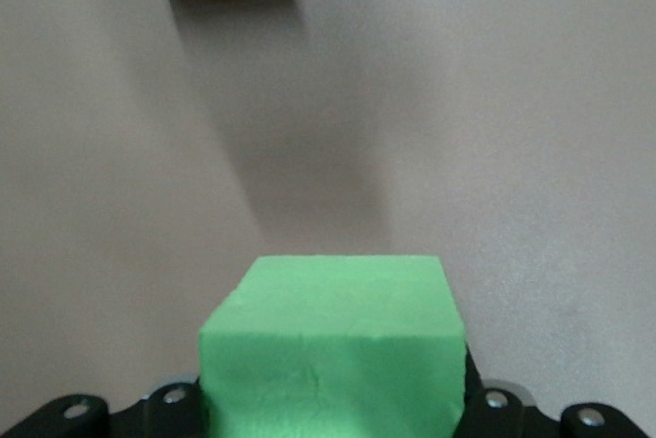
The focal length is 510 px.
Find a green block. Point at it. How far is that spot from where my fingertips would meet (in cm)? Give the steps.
Where the fingertips would meet: at (348, 367), depth ~ 16.4 cm
Green block: at (331, 358), depth ~ 10.7 cm
Ahead = object depth - fingertip depth = 10.7 - 16.4 = -5.7 cm
Right of the fingertips ~ 0.0 cm
Down from the fingertips ~ -2.4 cm
Distance = sqrt(ahead**2 + right**2 + down**2) = sqrt((-5.7)**2 + 0.0**2 + (-2.4)**2) = 6.2 cm
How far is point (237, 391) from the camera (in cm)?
10.9
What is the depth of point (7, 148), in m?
0.259
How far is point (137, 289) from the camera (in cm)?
26.9
